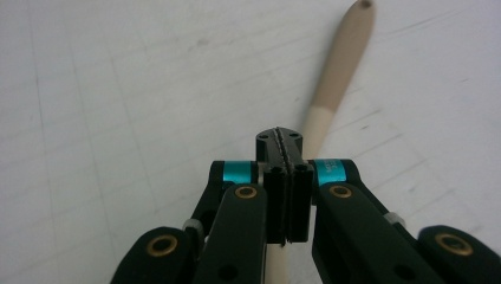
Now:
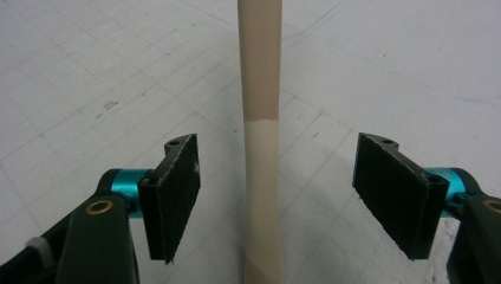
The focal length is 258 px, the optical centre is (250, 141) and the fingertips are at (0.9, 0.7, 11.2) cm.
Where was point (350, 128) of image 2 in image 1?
[399, 133]
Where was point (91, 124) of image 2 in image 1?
[183, 54]
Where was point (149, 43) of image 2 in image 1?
out of view
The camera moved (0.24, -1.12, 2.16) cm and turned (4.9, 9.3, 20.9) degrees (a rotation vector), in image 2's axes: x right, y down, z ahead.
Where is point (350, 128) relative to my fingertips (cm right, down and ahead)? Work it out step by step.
Match in image 1: (399, 133)
Lens distortion: small
Without the rotation = (399, 133) rotated by (-4.9, -9.3, -20.9) degrees = (340, 113)
Parallax in y = 113 − 128 = -15 px
Pixels from centre = 113 − 141 = -28 px
Depth = (focal length × move down − pixels from centre × move ahead) ÷ parallax = (258 × (-1.12) − (-28) × 2.16) ÷ (-15) = (-288.96 − (-60.48)) ÷ (-15) = -228.48 ÷ (-15) = 15.2 cm
Right of the camera = (x − centre x) × depth ÷ focal length = (350 − 250) × 15.2 ÷ 258 = 5.9 cm
Down from the camera = (y − centre y) × depth ÷ focal length = (128 − 141) × 15.2 ÷ 258 = -0.8 cm
Offset = (right, down, depth) − fingertips = (5.9, -0.8, 15.2) − (0.9, 0.7, 11.2) = (5.0, -1.5, 4.0) cm
If I closed now, would that point be between the fingertips? no
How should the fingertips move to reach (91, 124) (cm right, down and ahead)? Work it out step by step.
Match in image 1: (183, 54)
Lens distortion: small
Without the rotation = (183, 54) rotated by (-4.9, -9.3, -20.9) degrees = (114, 111)
Parallax in x = 114 − 91 = 23 px
Pixels from centre = 114 − 250 = -136 px
Depth = (focal length × move right − pixels from centre × move ahead) ÷ parallax = (258 × 0.24 − (-136) × 2.16) ÷ 23 = (61.92 − (-293.76)) ÷ 23 = 355.68 ÷ 23 = 15.5 cm
Right of the camera = (x − centre x) × depth ÷ focal length = (91 − 250) × 15.5 ÷ 258 = -9.6 cm
Down from the camera = (y − centre y) × depth ÷ focal length = (124 − 141) × 15.5 ÷ 258 = -1.0 cm
Offset = (right, down, depth) − fingertips = (-9.6, -1.0, 15.5) − (0.9, 0.7, 11.2) = (-10.5, -1.7, 4.3) cm
If I closed now, would that point be between the fingertips? no
